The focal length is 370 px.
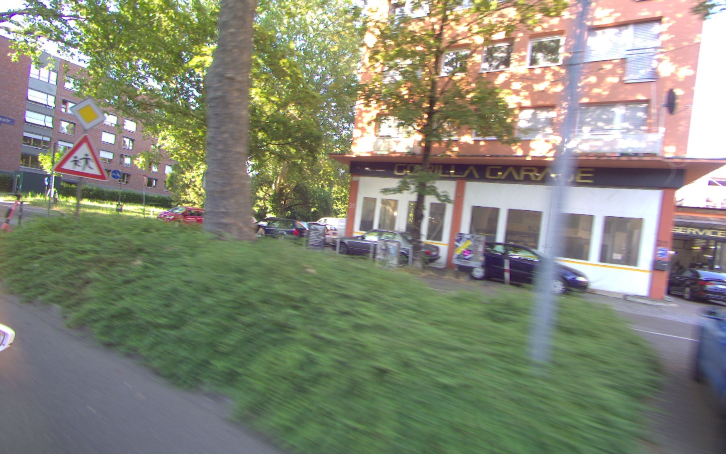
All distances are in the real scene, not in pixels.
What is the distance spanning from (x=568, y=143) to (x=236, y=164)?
16.4 feet

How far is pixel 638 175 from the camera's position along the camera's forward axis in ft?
43.1

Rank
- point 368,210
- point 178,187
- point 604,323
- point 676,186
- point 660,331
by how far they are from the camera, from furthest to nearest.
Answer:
point 178,187 > point 368,210 > point 676,186 > point 660,331 > point 604,323

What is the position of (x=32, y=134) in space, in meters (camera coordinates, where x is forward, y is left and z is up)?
(54.48, 48.52, 14.38)

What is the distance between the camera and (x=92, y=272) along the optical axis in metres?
4.49

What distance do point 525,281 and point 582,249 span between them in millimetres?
3141

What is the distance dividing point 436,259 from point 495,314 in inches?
403

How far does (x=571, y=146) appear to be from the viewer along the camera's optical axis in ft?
9.31

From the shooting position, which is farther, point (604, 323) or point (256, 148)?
point (256, 148)

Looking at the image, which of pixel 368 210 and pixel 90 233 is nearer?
pixel 90 233

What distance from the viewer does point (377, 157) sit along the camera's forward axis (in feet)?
56.3

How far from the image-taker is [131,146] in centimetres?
6664

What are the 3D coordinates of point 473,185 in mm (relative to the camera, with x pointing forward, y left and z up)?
(16183, -4709, 2144)

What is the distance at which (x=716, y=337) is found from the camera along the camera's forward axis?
4.21 m

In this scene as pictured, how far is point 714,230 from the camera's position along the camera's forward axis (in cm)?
2046

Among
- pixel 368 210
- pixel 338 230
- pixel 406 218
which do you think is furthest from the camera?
pixel 338 230

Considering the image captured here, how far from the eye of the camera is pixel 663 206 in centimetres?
1288

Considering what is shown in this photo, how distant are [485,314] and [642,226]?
38.0 ft

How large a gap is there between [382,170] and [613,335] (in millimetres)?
14406

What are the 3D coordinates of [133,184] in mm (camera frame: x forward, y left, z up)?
(67399, 41800, 9212)

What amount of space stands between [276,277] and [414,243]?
392 inches

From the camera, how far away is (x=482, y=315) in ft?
16.2

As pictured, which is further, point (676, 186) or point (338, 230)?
point (338, 230)
